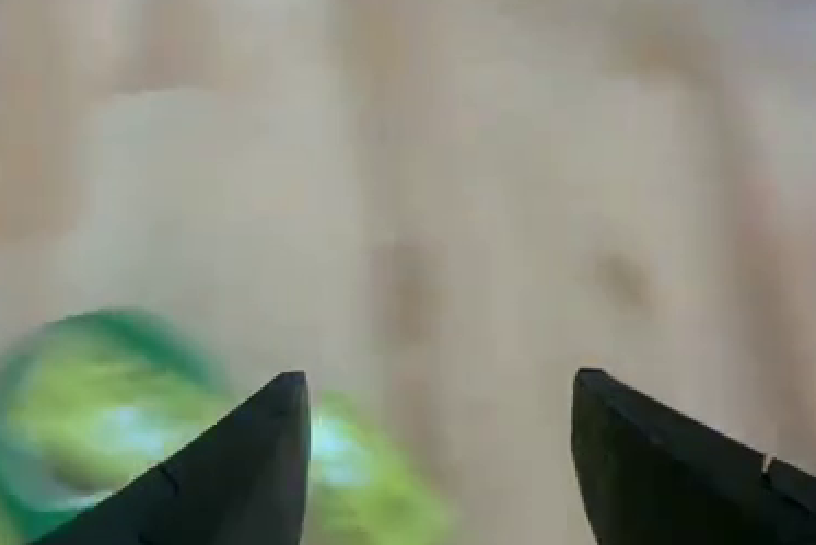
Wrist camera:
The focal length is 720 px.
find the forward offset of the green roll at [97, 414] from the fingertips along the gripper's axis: About 5.8 centimetres.
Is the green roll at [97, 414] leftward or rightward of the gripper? Left.
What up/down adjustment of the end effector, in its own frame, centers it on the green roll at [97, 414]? 3.4 centimetres down.
